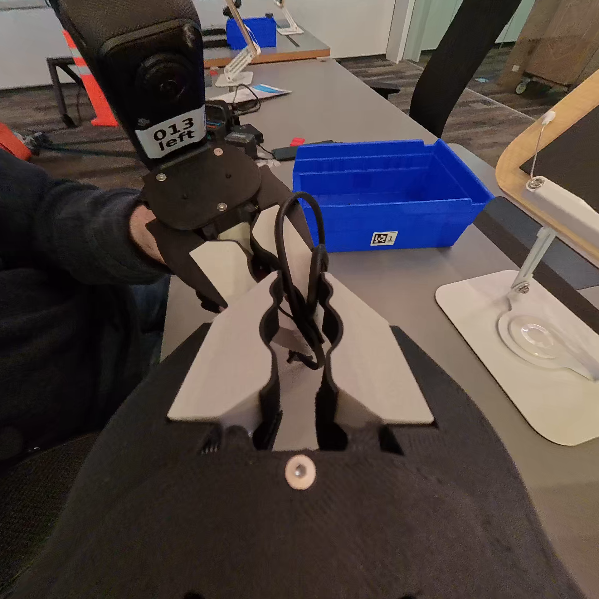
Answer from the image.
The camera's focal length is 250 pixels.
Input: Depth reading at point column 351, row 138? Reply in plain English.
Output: It's roughly 769 mm from the lens.
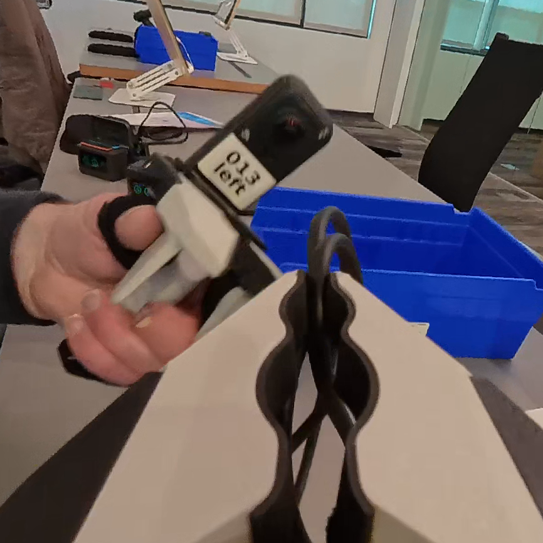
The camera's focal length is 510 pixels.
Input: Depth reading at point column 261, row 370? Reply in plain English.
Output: It's roughly 94 mm from the lens.
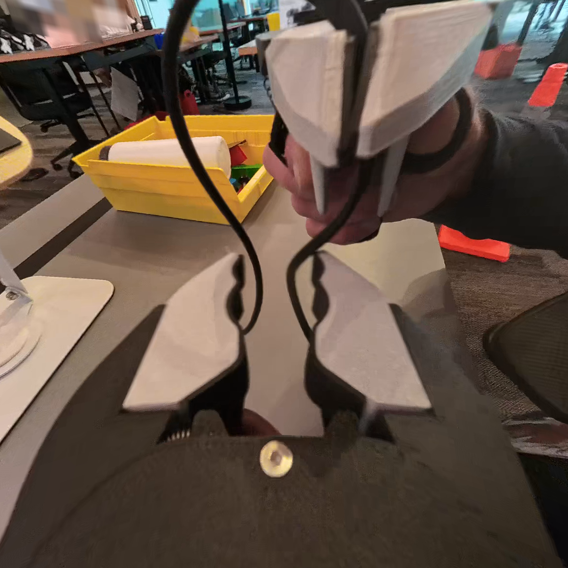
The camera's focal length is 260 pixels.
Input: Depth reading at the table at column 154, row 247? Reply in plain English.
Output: It's roughly 405 mm from the lens.
